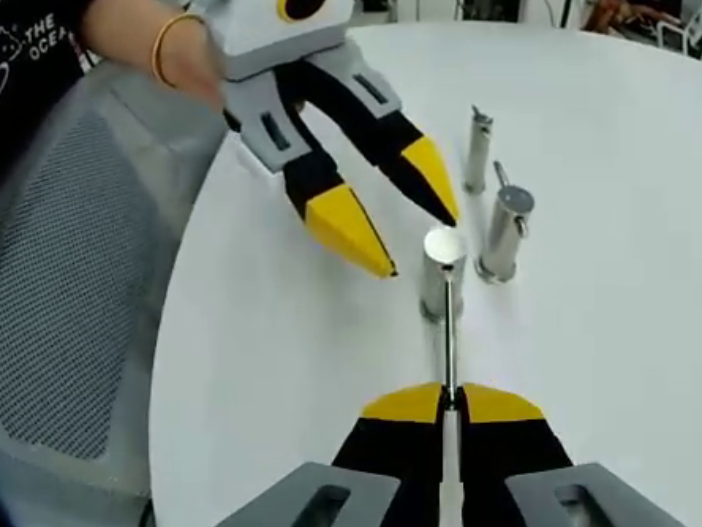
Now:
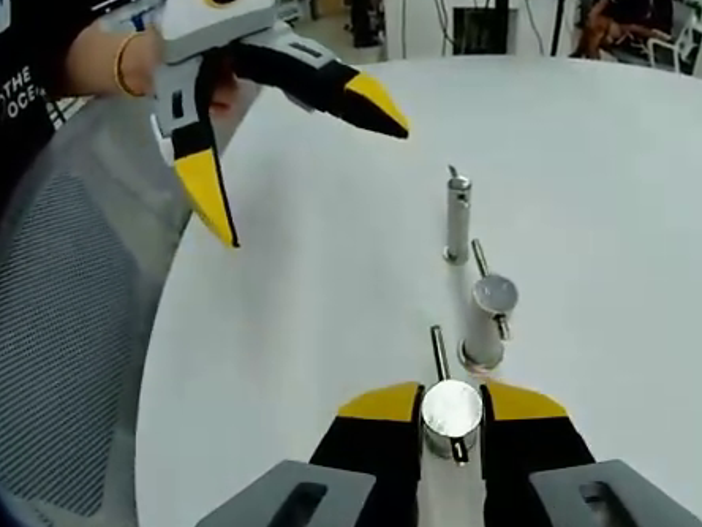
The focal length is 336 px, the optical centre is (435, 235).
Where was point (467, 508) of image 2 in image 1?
hidden
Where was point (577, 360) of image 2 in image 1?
[580, 281]
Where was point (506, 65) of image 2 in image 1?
[522, 34]
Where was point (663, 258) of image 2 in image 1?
[657, 208]
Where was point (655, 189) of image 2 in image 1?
[652, 150]
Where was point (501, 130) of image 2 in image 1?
[514, 88]
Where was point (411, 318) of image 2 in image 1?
hidden
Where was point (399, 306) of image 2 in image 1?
[422, 226]
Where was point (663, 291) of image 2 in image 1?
[656, 235]
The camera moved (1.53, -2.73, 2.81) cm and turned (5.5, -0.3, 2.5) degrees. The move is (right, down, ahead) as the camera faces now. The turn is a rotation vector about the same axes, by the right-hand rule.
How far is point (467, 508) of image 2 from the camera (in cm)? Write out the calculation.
In image 1: hidden, so can't triangulate
Estimated depth ≈ 12.4 cm
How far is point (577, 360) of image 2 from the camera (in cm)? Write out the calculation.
In image 1: (580, 281)
Lens distortion: too large to triangulate
Estimated depth ≈ 17.7 cm
